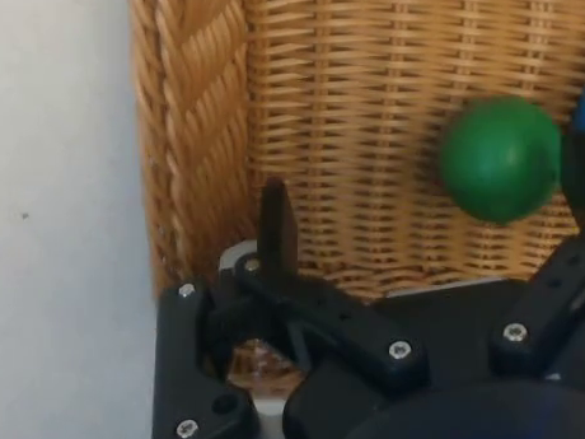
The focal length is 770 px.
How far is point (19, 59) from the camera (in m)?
0.289
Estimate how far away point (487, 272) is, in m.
0.334
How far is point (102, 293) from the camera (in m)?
0.352
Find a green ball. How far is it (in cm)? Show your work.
Position in the image: (501, 146)
Edge pixels: (500, 97), (500, 223)
Span in pixels = 223 - 97 = 126 px
Physical span ~ 4.4 cm
Depth = focal length * physical span / span in pixels = 770 * 4.4 / 126 = 26.9 cm
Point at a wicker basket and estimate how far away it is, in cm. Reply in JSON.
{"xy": [318, 75], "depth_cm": 28.1}
